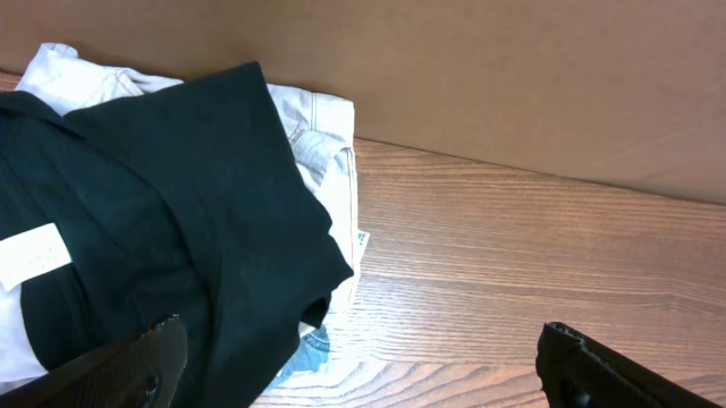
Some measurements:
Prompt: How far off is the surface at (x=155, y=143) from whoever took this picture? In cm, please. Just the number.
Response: 24.3

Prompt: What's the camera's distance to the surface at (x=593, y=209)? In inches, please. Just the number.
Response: 20.8

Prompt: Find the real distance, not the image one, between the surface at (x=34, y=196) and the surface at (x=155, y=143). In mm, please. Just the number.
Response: 74

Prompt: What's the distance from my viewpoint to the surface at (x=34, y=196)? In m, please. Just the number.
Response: 0.221

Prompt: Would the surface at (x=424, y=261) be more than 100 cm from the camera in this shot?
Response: Nope

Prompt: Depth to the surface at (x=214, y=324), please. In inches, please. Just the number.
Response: 8.6

